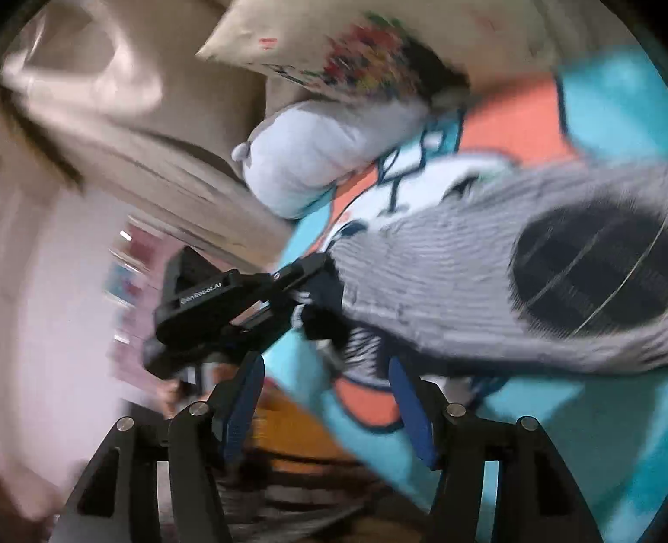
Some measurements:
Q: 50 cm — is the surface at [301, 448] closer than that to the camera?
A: No
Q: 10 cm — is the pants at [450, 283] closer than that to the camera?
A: No
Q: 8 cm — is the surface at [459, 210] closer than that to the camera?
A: No
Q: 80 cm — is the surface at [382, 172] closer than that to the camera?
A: Yes
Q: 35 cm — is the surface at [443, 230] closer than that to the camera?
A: Yes
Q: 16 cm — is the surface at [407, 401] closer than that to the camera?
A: Yes
